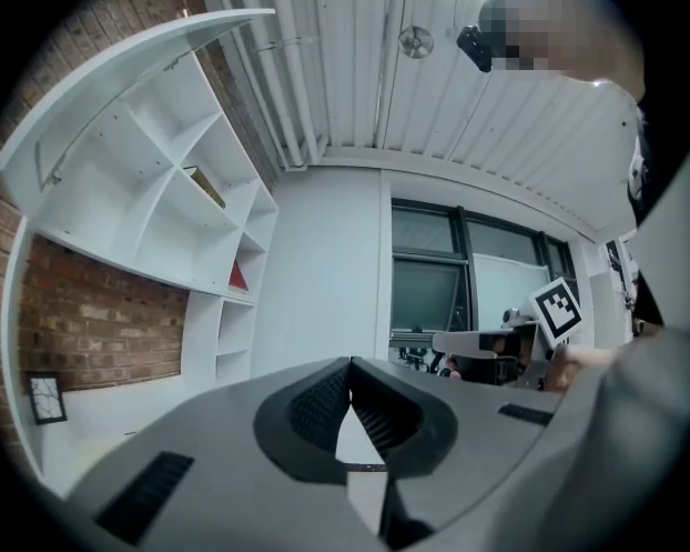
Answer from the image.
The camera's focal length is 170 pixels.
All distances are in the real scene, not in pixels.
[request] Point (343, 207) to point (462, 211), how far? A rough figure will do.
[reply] Just about 1.5 metres.
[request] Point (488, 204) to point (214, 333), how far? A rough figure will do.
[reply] Just about 2.9 metres.
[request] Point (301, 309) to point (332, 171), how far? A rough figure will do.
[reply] Just about 1.4 metres.
